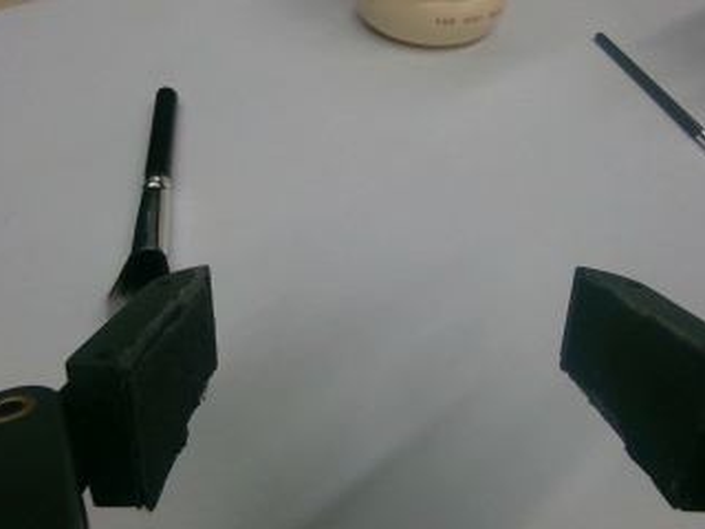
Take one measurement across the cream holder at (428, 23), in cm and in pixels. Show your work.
Physical size ≈ 8.3 cm
Edge pixels: (369, 23), (496, 23)
Apparent size = 496 − 369 = 127 px
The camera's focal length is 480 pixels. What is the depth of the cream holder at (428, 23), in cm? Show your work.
Depth = focal length × physical size ÷ apparent size = 480 × 8.3 ÷ 127 = 31.4 cm
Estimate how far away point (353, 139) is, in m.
0.255
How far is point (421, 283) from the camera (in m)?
0.200
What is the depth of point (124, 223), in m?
0.212
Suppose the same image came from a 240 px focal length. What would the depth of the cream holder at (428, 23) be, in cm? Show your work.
Depth = focal length × physical size ÷ apparent size = 240 × 8.3 ÷ 127 = 15.7 cm
